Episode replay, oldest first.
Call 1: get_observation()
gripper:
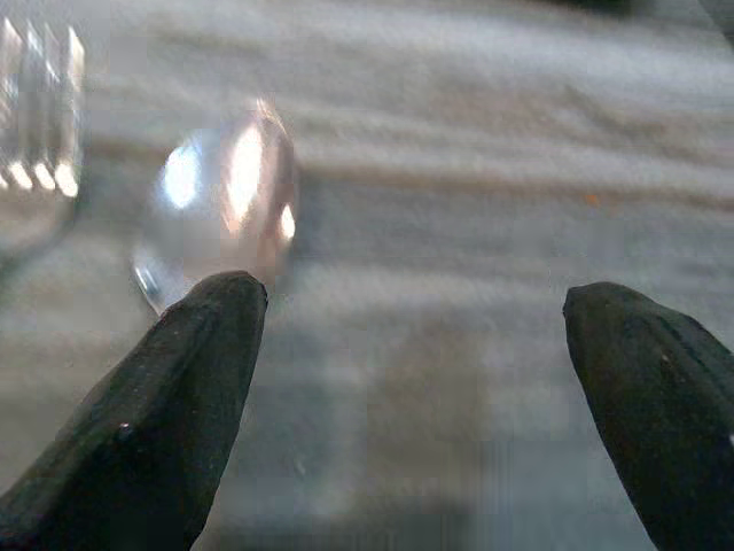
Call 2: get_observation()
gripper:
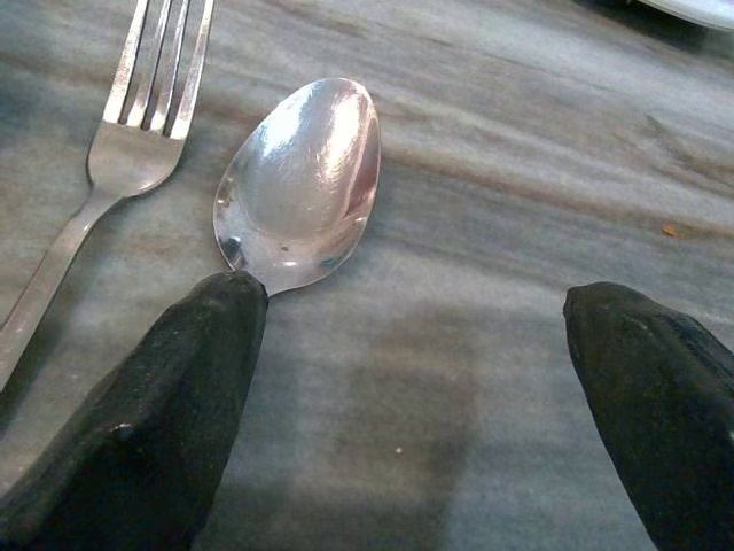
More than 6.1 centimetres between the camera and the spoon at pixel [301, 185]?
Yep.
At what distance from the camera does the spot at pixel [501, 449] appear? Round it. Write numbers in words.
Eleven centimetres.
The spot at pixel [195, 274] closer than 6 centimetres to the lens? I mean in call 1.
Nope.
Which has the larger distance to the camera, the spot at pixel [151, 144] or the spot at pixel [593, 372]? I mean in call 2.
The spot at pixel [151, 144].
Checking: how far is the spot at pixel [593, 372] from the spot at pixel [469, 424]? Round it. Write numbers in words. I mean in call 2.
Three centimetres.
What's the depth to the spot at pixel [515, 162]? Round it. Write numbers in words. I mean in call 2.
Seventeen centimetres.
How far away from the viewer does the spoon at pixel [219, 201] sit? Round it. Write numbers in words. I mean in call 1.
Twelve centimetres.
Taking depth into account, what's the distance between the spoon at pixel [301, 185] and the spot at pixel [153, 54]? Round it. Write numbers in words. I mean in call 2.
Seven centimetres.
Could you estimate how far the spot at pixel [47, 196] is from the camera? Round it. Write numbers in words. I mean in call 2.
Eleven centimetres.
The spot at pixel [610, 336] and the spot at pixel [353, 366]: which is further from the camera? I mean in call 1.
The spot at pixel [353, 366].
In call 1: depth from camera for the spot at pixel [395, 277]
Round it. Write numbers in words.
Thirteen centimetres.
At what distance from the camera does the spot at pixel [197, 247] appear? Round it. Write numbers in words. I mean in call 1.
Twelve centimetres.
